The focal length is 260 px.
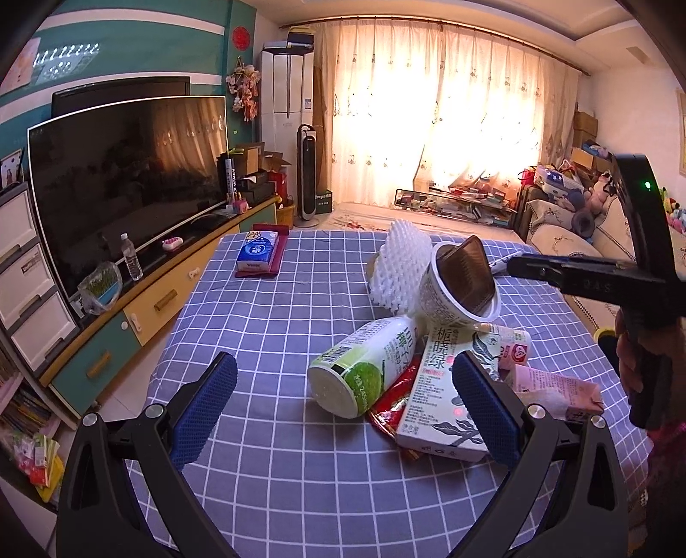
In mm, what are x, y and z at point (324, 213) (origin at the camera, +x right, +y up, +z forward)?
(-159, 694, 2590)

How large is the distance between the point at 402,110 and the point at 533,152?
152.4 centimetres

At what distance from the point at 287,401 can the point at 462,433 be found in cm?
15.6

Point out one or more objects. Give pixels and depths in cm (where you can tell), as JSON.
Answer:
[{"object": "red wrapper", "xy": [390, 408], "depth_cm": 21.8}, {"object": "pink carton", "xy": [553, 386], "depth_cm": 17.1}, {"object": "red holder", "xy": [279, 250], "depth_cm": 44.2}, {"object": "sofa", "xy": [570, 241]}, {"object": "tea carton", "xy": [442, 399], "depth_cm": 18.2}, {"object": "TV", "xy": [129, 176], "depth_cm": 101.1}]

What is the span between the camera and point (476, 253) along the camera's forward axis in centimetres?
24.0

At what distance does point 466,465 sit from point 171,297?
1.435 meters

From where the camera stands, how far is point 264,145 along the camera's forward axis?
86.44 inches

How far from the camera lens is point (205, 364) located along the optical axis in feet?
0.821

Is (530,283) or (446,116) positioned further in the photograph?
(446,116)

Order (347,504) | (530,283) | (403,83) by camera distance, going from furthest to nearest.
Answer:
(403,83) > (530,283) > (347,504)

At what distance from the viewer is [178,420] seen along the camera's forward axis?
2.40 inches

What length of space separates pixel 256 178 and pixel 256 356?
78.31 inches

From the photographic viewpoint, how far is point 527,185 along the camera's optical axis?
2.036m

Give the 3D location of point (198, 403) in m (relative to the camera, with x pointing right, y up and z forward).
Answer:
(-0.048, -0.040, 0.072)

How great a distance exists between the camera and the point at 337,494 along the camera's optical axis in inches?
6.06

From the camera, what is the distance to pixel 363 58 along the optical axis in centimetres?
202.8

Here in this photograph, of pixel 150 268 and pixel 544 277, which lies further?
pixel 150 268

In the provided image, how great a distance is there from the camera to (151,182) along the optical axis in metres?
1.180
